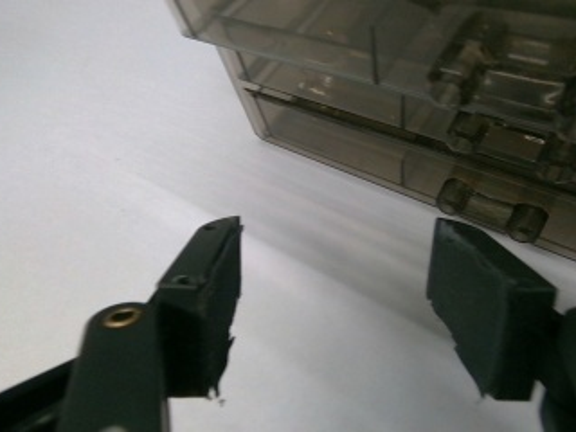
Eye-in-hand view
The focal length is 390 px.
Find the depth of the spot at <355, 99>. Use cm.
13.9
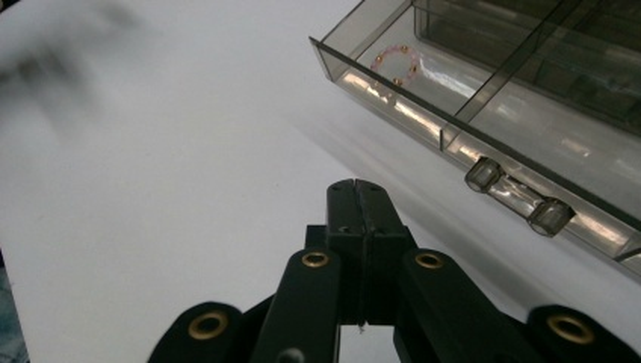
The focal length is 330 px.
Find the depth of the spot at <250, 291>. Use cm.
17.1
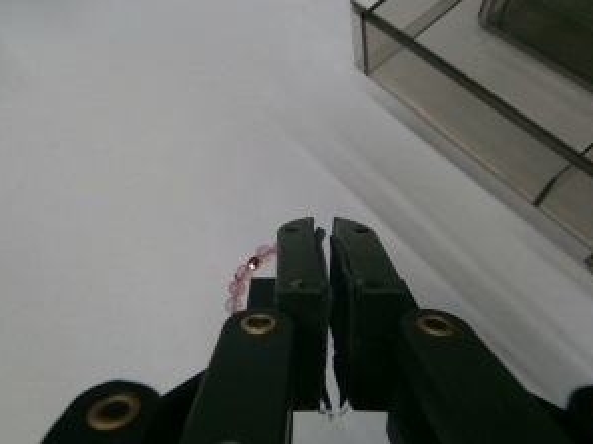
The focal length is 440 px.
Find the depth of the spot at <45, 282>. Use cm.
17.3
